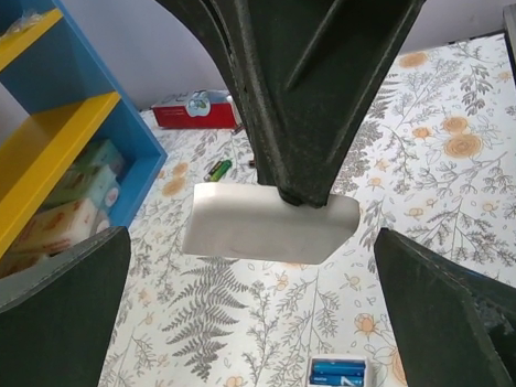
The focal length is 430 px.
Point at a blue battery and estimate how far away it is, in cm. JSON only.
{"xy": [352, 368], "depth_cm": 34.8}
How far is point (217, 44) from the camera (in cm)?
15.2
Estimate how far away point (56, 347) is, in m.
0.095
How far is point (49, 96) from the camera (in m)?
0.684
